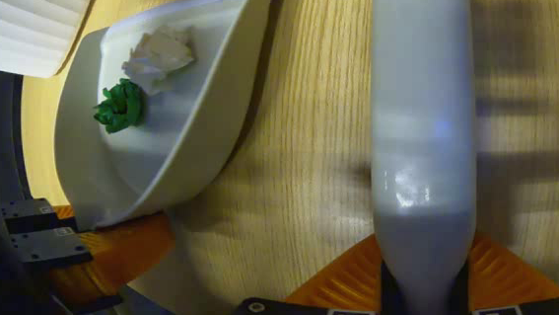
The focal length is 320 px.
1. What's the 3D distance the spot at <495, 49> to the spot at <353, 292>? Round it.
13 centimetres.
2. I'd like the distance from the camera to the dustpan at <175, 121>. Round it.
21 centimetres.
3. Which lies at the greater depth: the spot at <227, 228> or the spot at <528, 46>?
The spot at <227, 228>.
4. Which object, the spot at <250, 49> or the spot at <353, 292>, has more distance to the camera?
The spot at <250, 49>.
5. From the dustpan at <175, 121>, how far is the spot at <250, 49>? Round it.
8 centimetres.
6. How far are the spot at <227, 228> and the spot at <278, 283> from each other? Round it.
5 centimetres.
